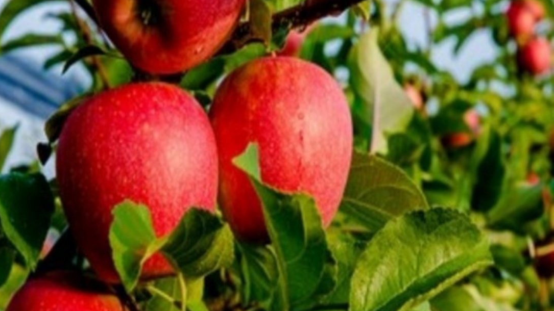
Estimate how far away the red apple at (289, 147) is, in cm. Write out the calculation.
Edges: (264, 56), (264, 239)
True size ≈ 11.8 cm
Apparent size = 239 − 56 = 183 px
Focal length ≈ 1120 px
Distance from the camera = focal length × true size / apparent size = 1120 × 11.8 / 183 = 72.2 cm
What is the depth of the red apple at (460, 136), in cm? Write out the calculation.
Edges: (476, 111), (445, 147)
True size ≈ 7.8 cm
Apparent size = √((476 − 445)² + (147 − 111)²) = 48 px
Distance from the camera = focal length × true size / apparent size = 1120 × 7.8 / 48 = 182.0 cm
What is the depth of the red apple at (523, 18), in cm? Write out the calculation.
Edges: (521, 0), (521, 42)
True size ≈ 9.4 cm
Apparent size = 42 − 0 = 42 px
Distance from the camera = focal length × true size / apparent size = 1120 × 9.4 / 42 = 250.7 cm
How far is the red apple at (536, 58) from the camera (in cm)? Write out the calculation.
Edges: (535, 36), (535, 76)
True size ≈ 8.9 cm
Apparent size = 76 − 36 = 40 px
Distance from the camera = focal length × true size / apparent size = 1120 × 8.9 / 40 = 249.2 cm
